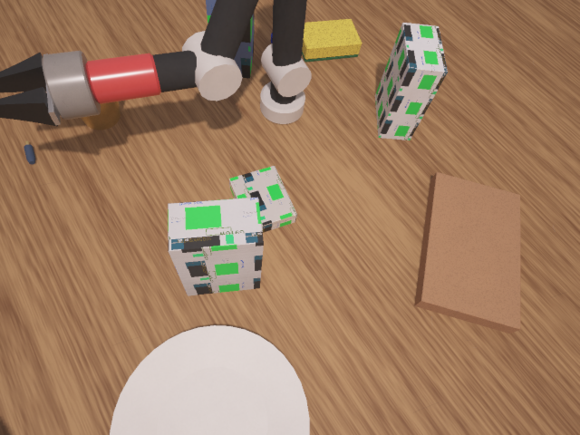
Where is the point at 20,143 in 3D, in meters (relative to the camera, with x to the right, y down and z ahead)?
(-0.428, -0.117, 0.653)

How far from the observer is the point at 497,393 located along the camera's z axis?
54.2 centimetres

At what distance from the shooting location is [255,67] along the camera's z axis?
2.548 feet

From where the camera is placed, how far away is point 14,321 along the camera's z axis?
1.736 feet

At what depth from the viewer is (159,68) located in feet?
1.637

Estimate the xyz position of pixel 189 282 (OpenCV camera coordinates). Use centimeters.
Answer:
(-12.6, 8.1, 51.6)

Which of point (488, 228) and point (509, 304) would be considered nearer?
point (509, 304)

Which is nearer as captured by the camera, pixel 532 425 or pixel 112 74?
pixel 112 74

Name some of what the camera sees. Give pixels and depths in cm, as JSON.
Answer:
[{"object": "box", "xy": [268, 197], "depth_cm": 61.8}]

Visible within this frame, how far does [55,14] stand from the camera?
2.606 ft

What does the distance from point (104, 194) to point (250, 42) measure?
13.58 inches

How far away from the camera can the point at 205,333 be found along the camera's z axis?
20.74 inches

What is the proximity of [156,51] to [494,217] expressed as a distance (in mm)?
662

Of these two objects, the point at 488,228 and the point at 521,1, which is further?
the point at 521,1

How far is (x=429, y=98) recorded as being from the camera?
25.04 inches

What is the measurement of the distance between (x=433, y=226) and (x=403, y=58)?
0.835 ft

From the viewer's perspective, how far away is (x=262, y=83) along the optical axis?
759 mm

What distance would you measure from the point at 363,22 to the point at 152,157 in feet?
1.743
